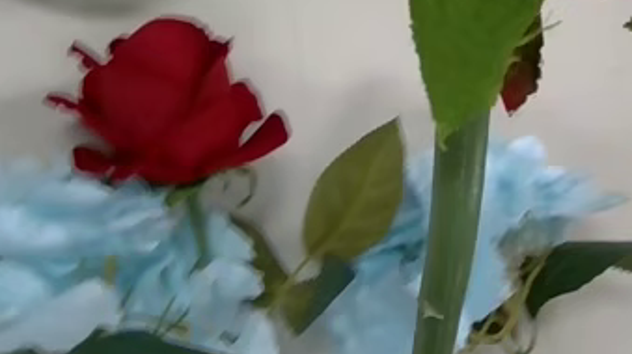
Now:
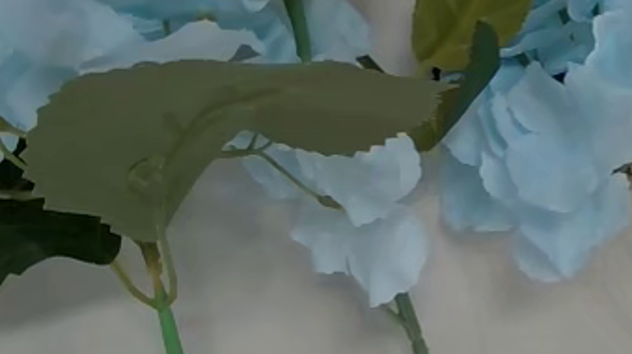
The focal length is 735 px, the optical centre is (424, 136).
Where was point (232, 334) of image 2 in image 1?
out of view
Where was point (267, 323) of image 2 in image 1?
out of view
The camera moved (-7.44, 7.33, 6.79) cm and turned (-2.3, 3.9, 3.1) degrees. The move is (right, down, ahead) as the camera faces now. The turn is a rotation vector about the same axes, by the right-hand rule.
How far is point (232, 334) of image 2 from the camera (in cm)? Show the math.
Match in image 1: out of view, so can't triangulate
Depth ~ 25.6 cm
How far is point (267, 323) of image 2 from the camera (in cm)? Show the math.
Match in image 1: out of view, so can't triangulate
Depth ~ 26.4 cm
